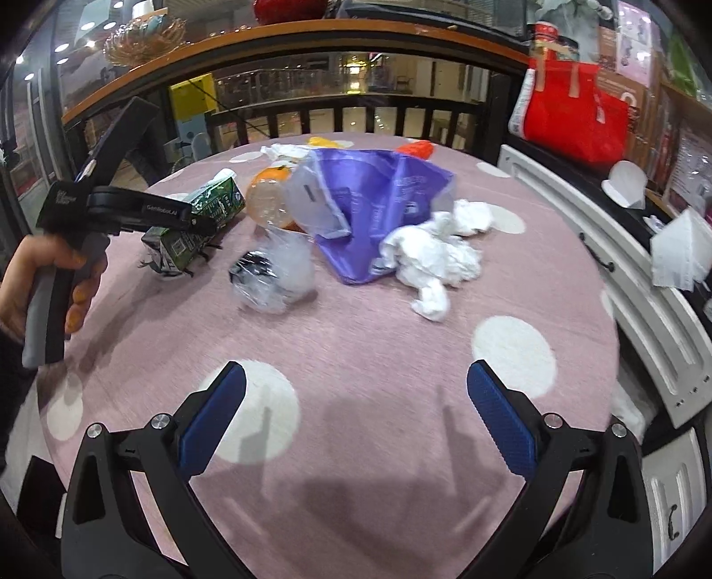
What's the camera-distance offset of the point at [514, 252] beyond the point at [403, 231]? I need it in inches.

3 inches.

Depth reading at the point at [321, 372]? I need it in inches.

6 inches.

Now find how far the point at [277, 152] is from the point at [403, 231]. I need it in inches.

8 inches.

